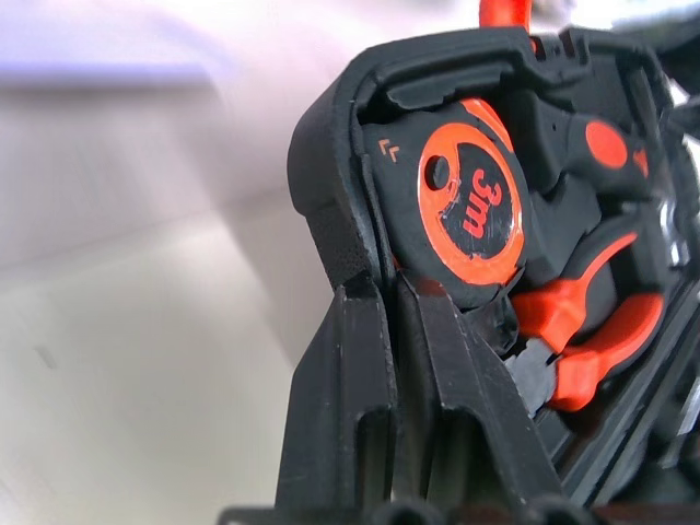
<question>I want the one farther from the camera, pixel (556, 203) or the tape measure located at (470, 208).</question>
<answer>pixel (556, 203)</answer>
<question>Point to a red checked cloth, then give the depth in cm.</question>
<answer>Not in view.</answer>
